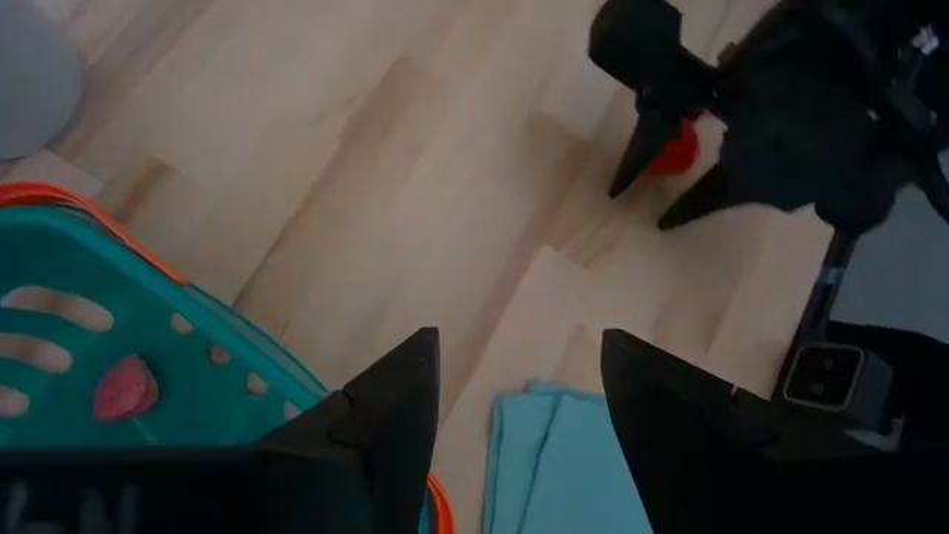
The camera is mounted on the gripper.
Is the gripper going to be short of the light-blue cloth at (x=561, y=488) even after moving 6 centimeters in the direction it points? yes
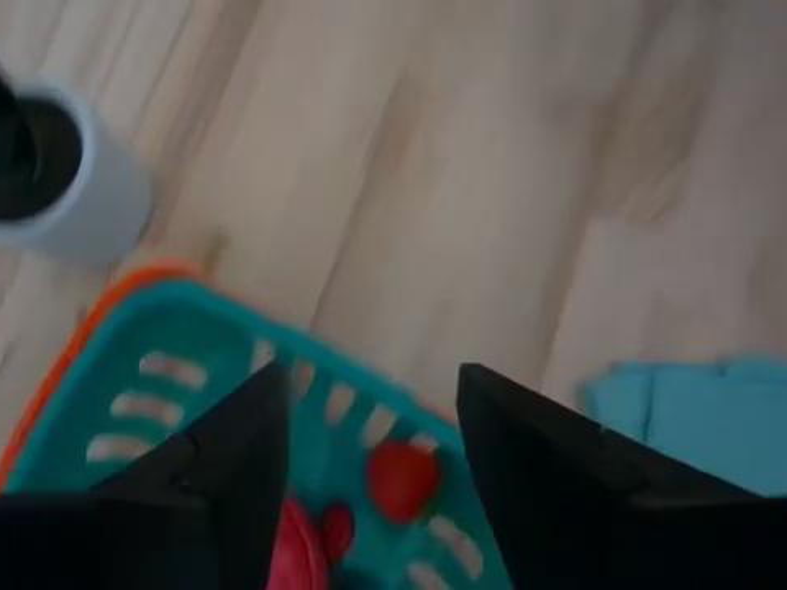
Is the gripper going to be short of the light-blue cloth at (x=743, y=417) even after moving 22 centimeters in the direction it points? no
